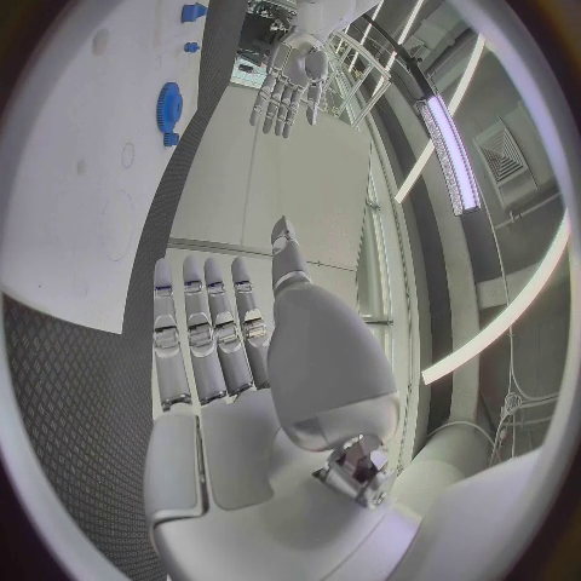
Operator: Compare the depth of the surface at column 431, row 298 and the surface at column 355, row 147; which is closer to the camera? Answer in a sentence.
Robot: Between the surface at column 355, row 147 and the surface at column 431, row 298, the nearer to the camera turns out to be the surface at column 355, row 147.
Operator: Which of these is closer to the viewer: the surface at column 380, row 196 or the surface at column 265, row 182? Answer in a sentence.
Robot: Comparing the surface at column 380, row 196 with the surface at column 265, row 182, the nearer to the camera is the surface at column 265, row 182.
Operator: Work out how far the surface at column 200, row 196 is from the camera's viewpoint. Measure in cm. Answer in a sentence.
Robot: From the lens, the surface at column 200, row 196 is about 92.7 cm away.
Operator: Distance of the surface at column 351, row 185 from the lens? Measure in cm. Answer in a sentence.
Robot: The estimated depth of the surface at column 351, row 185 from the camera is 114.6 cm.
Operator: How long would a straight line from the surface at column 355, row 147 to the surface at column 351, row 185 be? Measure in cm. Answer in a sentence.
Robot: Between the surface at column 355, row 147 and the surface at column 351, row 185, the distance is 28.1 cm.
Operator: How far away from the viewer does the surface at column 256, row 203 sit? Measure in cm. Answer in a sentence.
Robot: In camera coordinates, the surface at column 256, row 203 has a depth of 102.9 cm.
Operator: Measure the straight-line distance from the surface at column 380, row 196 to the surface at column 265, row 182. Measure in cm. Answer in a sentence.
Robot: Between the surface at column 380, row 196 and the surface at column 265, row 182, the distance is 214.2 cm.
